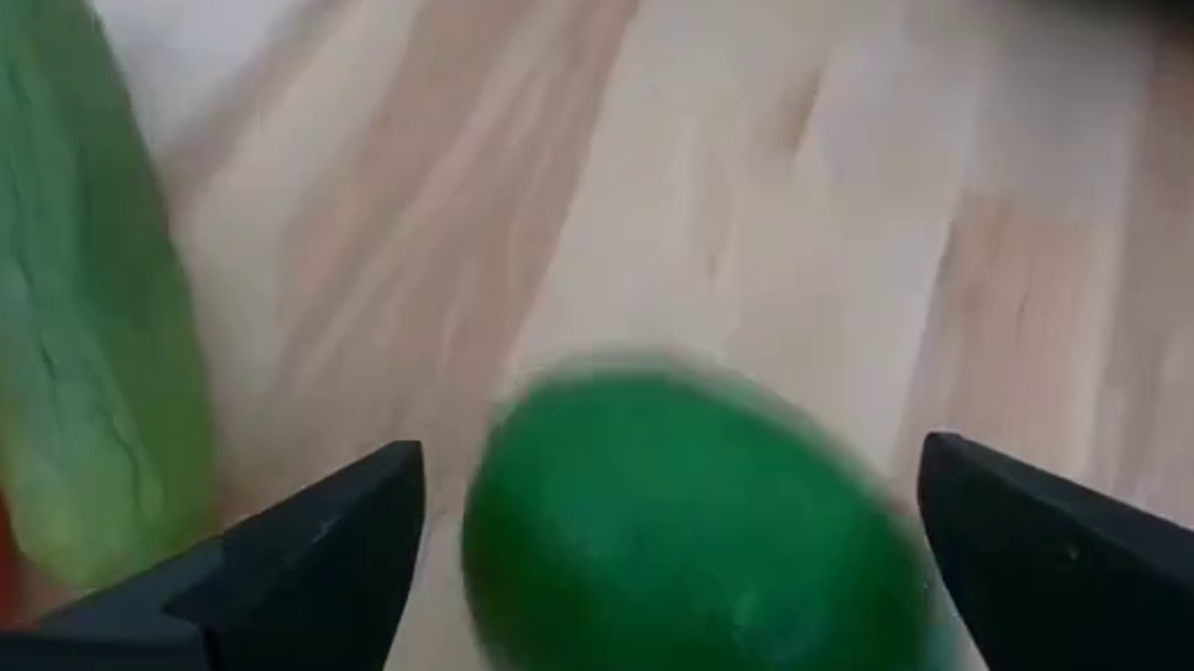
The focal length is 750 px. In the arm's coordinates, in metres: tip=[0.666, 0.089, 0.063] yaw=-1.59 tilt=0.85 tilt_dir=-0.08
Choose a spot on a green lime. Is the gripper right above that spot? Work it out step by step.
Green lime: at (694, 559)
Going straight down, the gripper lands at: (669, 468)
Error right in the picture ≈ 0.002 m
Error up in the picture ≈ -0.013 m
Picture right, in the arm's axes = (cos(yaw), sin(yaw)) = (cos(-1.59), sin(-1.59)) = (-0.019, -1.000)
Picture up, in the arm's axes = (-sin(yaw), cos(yaw)) = (1.000, -0.019)
Move = error right × picture right + error up × picture up = 0.002 × (-0.019, -1.000) + (-0.013) × (1.000, -0.019) = (-0.013, -0.002) m
New position = tip + move = (0.666, 0.089) + (-0.013, -0.002) = (0.653, 0.087) m
Distance to move = √((-0.013)² + (-0.002)²) = 0.013 m
Lined up (within 0.02 m)? 0.013 < 0.02, so yes
